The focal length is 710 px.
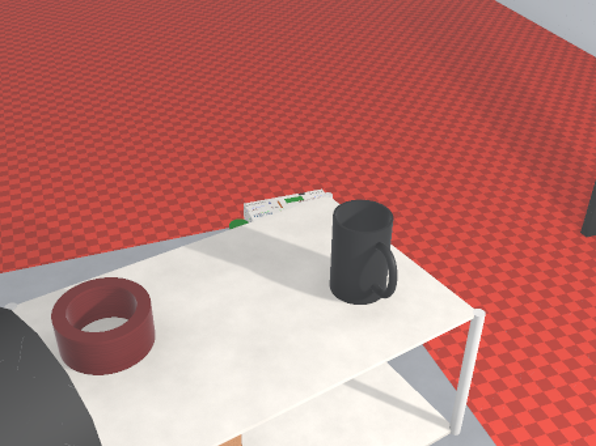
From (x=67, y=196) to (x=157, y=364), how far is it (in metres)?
1.921

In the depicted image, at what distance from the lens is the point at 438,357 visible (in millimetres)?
1920

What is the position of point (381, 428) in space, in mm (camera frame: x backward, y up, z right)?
(-964, -276, 112)

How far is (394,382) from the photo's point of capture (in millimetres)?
1032

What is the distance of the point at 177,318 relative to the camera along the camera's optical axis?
2.732 feet

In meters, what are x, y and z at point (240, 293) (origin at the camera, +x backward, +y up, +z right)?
(-0.871, -0.087, -0.071)

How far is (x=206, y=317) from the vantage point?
835 mm

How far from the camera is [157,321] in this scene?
0.828 metres

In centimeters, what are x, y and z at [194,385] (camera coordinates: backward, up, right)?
(-74.8, -17.1, -10.9)

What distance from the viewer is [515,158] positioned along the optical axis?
2814mm

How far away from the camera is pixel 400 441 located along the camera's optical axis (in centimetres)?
94.7

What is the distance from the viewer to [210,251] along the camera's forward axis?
0.940 m

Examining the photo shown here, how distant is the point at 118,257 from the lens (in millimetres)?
1275
